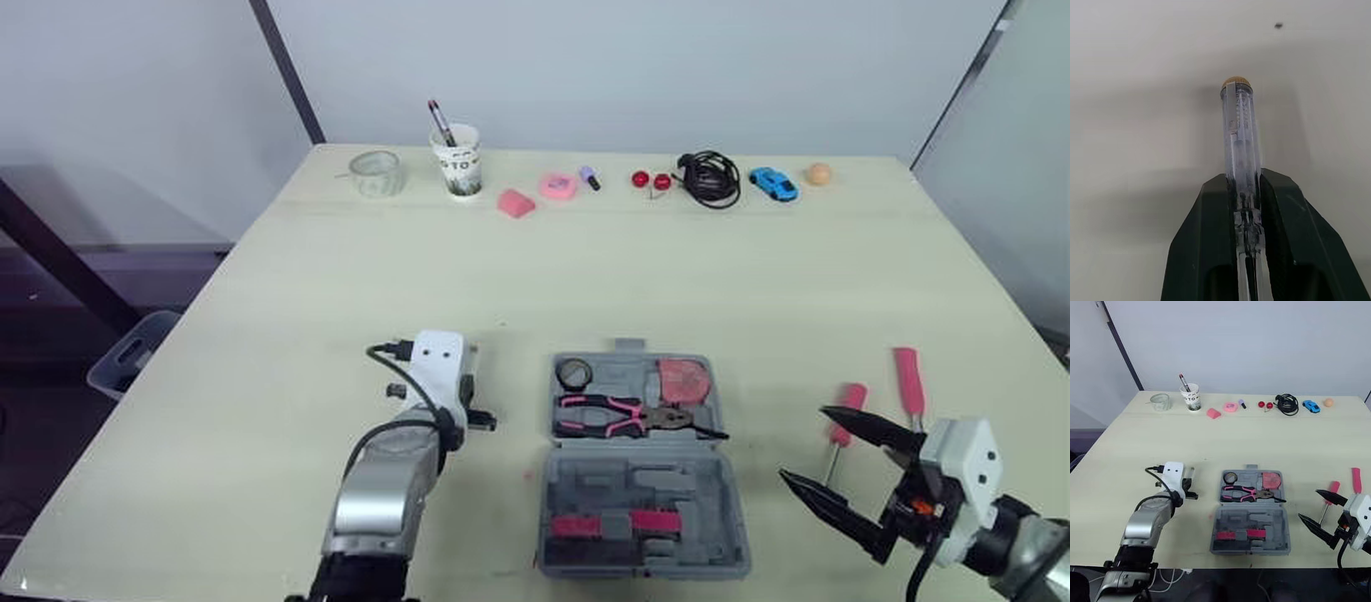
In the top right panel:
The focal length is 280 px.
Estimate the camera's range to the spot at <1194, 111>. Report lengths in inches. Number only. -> 4.9
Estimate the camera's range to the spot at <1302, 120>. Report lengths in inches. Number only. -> 4.7
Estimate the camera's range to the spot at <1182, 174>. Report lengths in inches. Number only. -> 4.3
